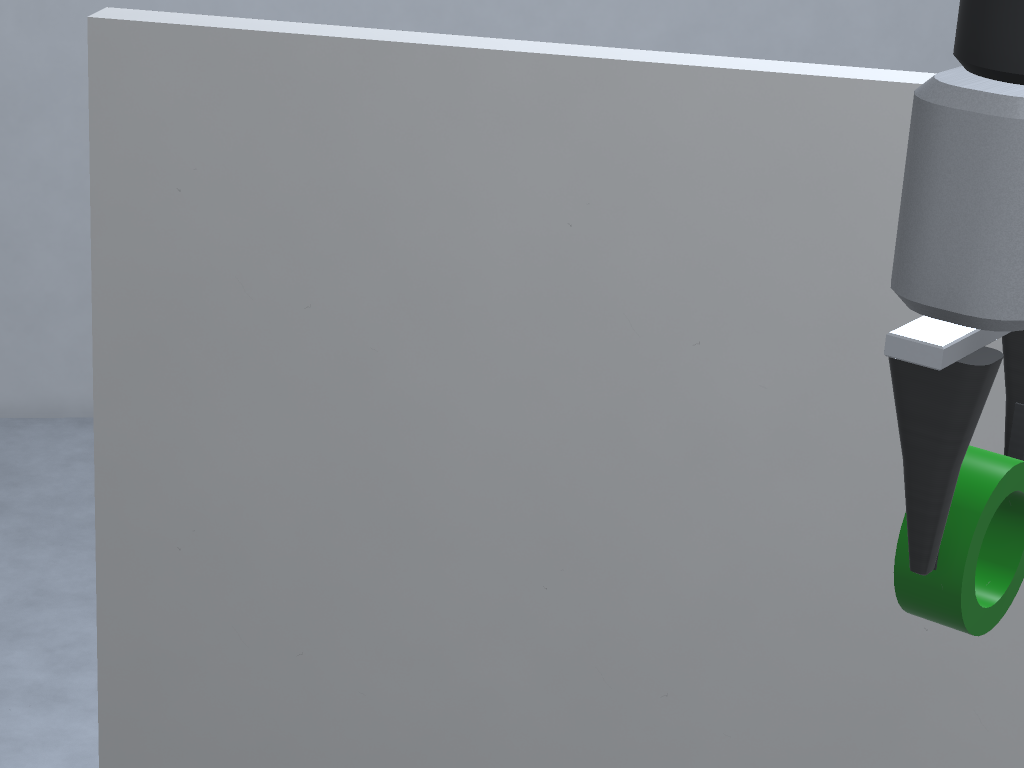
Work out how far the spot at pixel (983,582) is from the spot at pixel (944,753). (Unit: metres) Number only.
0.188
Please tell me whether the spot at pixel (932,632) or the spot at pixel (983,582) is farther from the camera.
spot at pixel (932,632)
depth check: the spot at pixel (879,689) vs the spot at pixel (9,725), which is farther
spot at pixel (9,725)
